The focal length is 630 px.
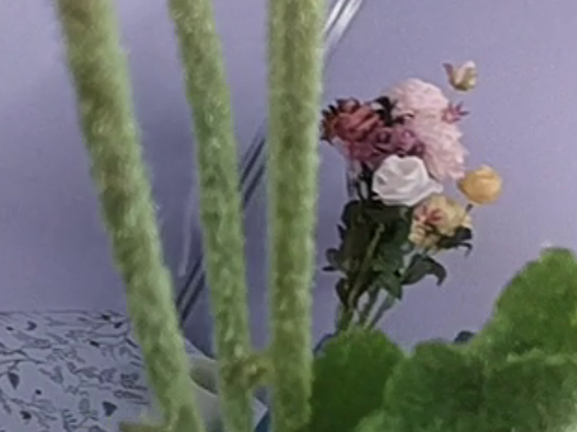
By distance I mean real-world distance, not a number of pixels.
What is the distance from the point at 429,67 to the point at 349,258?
1.404 feet

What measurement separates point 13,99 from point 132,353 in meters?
0.398

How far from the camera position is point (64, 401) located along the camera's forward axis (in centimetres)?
65.8

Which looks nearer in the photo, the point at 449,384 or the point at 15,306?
the point at 449,384

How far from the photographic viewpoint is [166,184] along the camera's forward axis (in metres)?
0.888

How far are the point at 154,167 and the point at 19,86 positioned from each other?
0.265 m

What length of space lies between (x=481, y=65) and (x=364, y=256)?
43.1 centimetres

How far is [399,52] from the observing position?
0.929 m

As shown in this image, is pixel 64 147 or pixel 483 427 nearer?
pixel 483 427

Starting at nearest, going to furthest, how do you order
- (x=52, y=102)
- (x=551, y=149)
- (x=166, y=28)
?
(x=52, y=102) → (x=166, y=28) → (x=551, y=149)

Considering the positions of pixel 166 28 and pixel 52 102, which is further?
pixel 166 28

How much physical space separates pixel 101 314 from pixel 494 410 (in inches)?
35.07

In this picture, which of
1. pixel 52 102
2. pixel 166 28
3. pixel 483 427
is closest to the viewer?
pixel 483 427

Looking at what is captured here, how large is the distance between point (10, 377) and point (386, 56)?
689mm

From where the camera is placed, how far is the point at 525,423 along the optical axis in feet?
0.238

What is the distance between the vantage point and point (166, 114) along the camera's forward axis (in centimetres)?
81.6

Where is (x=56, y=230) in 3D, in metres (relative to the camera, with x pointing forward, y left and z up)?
(0.771, 0.296, -0.015)

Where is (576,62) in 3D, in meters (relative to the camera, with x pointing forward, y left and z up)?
(0.802, -0.396, 0.221)

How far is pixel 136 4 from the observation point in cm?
68.9

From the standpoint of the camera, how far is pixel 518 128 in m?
0.832

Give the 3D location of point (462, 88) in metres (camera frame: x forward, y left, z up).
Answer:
(0.595, -0.169, 0.127)

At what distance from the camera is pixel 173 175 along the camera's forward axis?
0.893 metres

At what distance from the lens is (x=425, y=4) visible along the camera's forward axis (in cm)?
91.6
